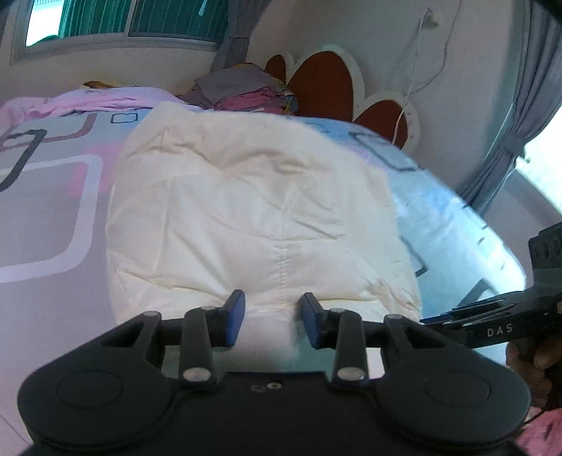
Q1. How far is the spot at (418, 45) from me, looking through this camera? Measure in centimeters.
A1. Estimated at 93.0 cm.

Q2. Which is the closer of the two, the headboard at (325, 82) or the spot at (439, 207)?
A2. Looks like the spot at (439, 207).

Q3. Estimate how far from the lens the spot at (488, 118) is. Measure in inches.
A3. Close to 31.1 in.

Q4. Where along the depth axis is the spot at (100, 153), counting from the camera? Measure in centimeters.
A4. Estimated at 33.0 cm.

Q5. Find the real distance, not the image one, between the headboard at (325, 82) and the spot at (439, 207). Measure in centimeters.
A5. 117.5 cm or so.

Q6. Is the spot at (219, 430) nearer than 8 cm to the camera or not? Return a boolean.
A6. True

